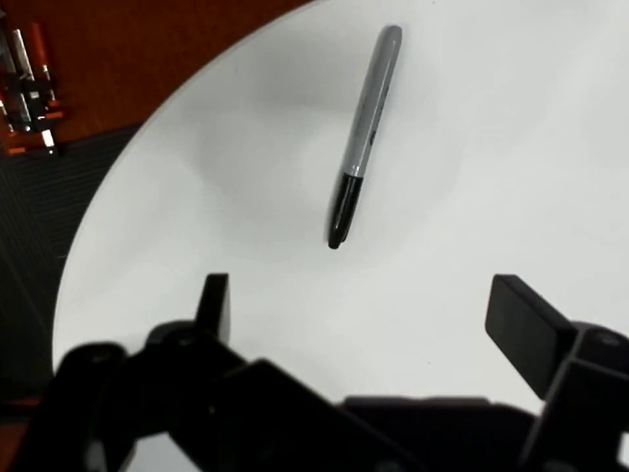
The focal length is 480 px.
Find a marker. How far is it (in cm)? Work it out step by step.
Position in the image: (386, 50)
Edge pixels: (331, 247), (393, 26)
Span in pixels = sqrt((393 - 331)^2 + (247 - 26)^2) = 230 px
True span ≈ 13.4 cm
Depth = focal length * true span / span in pixels = 480 * 13.4 / 230 = 28.0 cm
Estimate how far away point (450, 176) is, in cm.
30.3
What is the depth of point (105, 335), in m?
0.34
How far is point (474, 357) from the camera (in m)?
0.36
